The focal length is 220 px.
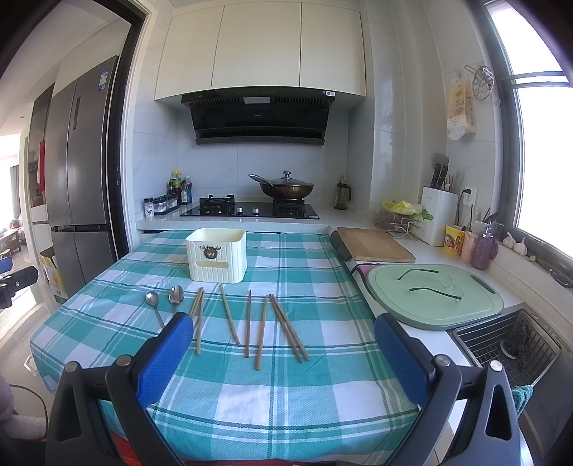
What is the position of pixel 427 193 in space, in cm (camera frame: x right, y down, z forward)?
(64.5, -24.4, 81.1)

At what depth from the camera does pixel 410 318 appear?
0.350 m

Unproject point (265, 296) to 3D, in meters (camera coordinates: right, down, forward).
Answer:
(-0.045, 0.125, 0.553)

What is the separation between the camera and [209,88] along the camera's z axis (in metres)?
0.947

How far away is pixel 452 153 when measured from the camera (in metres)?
0.741

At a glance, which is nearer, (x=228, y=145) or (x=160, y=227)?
(x=160, y=227)

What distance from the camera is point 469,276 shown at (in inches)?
19.36

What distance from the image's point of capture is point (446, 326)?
316mm

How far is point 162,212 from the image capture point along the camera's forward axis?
1.151 meters

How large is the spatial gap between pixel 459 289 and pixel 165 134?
1.709 meters

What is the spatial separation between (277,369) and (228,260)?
0.326 m

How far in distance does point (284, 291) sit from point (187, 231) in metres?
0.675

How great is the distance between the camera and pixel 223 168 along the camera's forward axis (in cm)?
147.9

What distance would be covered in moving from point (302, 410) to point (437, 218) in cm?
88.0

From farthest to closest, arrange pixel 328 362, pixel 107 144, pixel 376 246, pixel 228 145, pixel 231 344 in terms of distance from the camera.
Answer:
pixel 228 145 → pixel 107 144 → pixel 376 246 → pixel 231 344 → pixel 328 362

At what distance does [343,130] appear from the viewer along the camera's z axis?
1381mm

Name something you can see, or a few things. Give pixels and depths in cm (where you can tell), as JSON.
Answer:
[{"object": "cream utensil holder", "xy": [217, 253], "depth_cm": 57.2}, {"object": "wooden cutting board", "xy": [374, 246], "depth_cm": 71.2}, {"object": "teal checked tablecloth", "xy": [315, 272], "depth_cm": 68.9}, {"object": "wok", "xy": [287, 188], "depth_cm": 114.5}, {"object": "sink basin", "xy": [512, 344]}, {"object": "green sink cover", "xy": [433, 296], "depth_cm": 40.9}]

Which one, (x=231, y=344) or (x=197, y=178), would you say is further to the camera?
(x=197, y=178)
